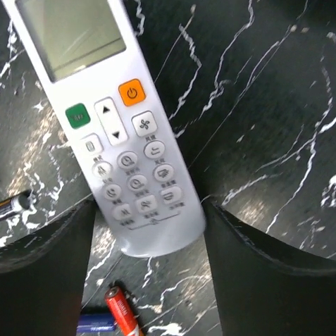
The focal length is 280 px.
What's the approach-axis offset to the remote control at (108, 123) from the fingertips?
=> 1.4 centimetres forward.
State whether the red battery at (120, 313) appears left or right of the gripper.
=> left
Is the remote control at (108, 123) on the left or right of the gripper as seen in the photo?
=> From what I can see, left.
